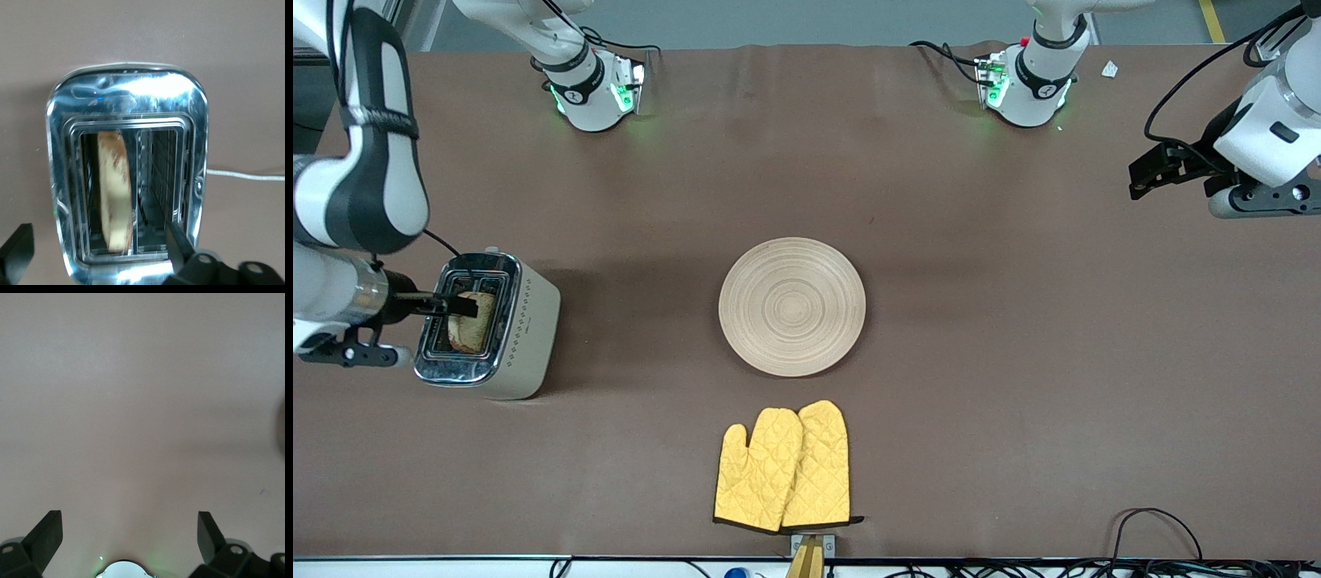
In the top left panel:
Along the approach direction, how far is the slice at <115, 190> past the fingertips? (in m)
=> 0.031 meters
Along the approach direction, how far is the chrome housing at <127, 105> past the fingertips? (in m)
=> 0.041 meters
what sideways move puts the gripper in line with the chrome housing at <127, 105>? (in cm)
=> Right by 2.1 centimeters
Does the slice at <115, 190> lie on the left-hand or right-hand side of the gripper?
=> Right
